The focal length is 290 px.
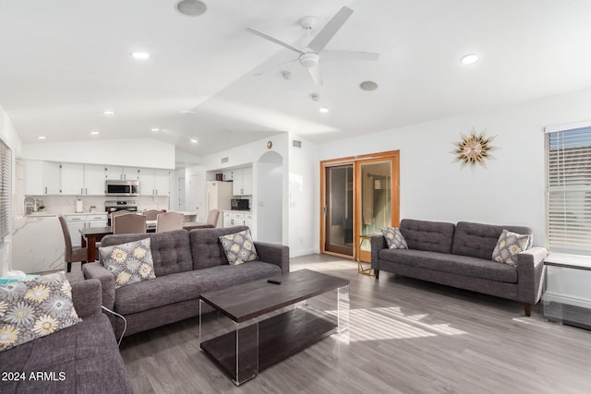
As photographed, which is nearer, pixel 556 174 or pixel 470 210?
pixel 556 174

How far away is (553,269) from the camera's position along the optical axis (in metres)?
3.25

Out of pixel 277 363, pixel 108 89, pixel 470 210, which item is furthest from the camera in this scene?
pixel 470 210

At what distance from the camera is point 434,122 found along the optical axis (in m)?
4.69

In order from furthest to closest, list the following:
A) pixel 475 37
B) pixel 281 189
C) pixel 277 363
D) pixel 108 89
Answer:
pixel 281 189 > pixel 108 89 > pixel 475 37 > pixel 277 363

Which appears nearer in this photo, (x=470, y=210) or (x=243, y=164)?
(x=470, y=210)

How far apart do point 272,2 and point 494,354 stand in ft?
10.7

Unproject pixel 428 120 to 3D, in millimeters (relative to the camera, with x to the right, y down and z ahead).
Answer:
(2159, -1240, 4699)

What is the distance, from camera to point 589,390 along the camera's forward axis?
188cm

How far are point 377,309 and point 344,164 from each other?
339 cm

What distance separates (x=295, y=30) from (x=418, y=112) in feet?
8.45

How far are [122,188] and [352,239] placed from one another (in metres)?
5.67

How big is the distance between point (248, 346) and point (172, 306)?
2.68 feet

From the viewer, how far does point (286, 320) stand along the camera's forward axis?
2.80 meters

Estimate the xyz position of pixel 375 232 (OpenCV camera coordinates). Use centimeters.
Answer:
(154, 68, 561)

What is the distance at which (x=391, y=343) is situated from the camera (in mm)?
2492

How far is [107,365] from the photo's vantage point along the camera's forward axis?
1377 millimetres

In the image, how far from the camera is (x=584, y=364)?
7.11ft

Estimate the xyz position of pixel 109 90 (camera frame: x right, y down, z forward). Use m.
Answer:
(-2.29, -1.30, 3.57)

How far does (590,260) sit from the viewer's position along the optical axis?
9.95 ft

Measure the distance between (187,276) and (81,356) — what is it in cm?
147

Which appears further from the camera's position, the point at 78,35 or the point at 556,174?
the point at 556,174

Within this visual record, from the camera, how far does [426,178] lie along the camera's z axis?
15.8ft
